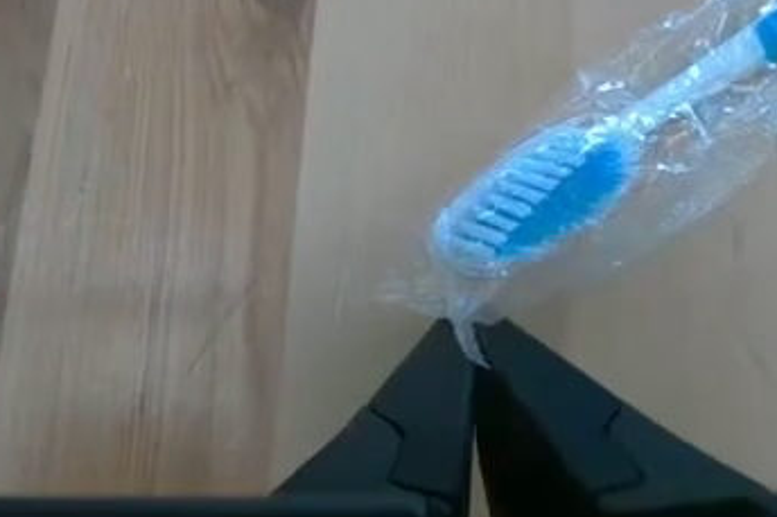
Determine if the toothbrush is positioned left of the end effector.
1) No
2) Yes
1
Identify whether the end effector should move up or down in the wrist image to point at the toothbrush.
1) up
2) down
1
